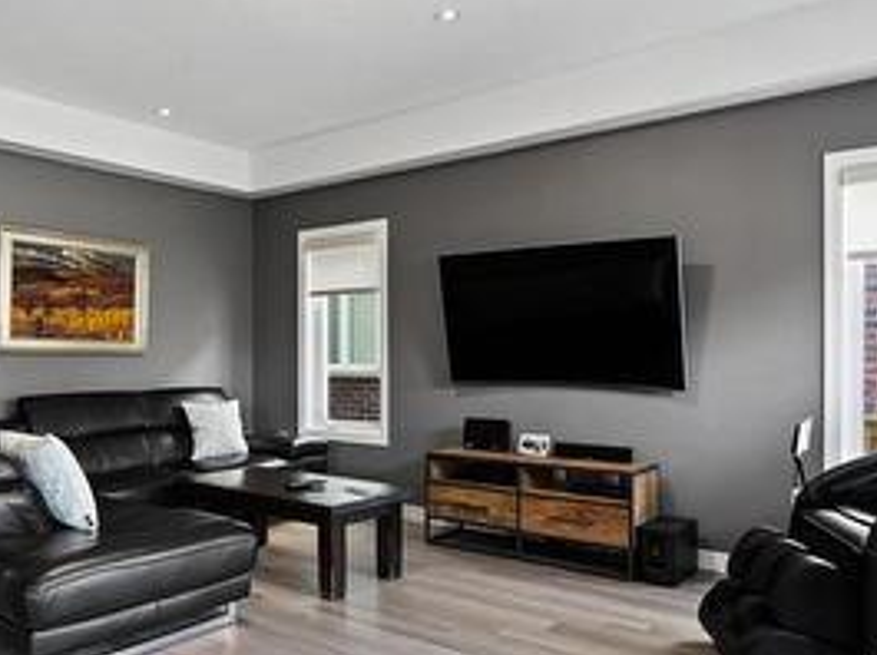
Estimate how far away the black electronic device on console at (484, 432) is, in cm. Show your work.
Edge pixels: (461, 432), (512, 436)
Actual size ≈ 32.4 cm
Size in pixels = √((512 - 461)² + (436 - 432)²) = 51 px
Focal length ≈ 770 px
Distance = focal length · actual size / size in pixels = 770 · 32.4 / 51 = 489.2 cm
